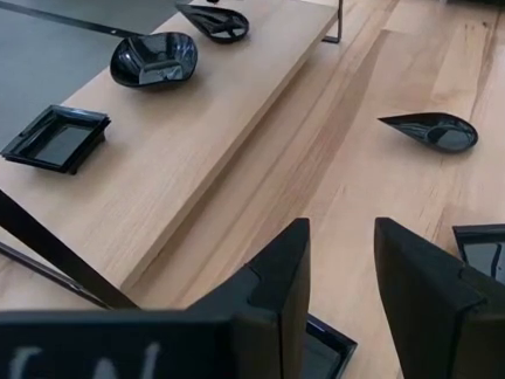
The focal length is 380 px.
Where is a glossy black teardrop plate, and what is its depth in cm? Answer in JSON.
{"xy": [449, 135], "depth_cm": 35.7}
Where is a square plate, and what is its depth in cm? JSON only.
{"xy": [62, 137], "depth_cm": 32.4}
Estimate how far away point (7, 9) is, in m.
2.54
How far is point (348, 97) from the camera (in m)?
0.43
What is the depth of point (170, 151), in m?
0.33
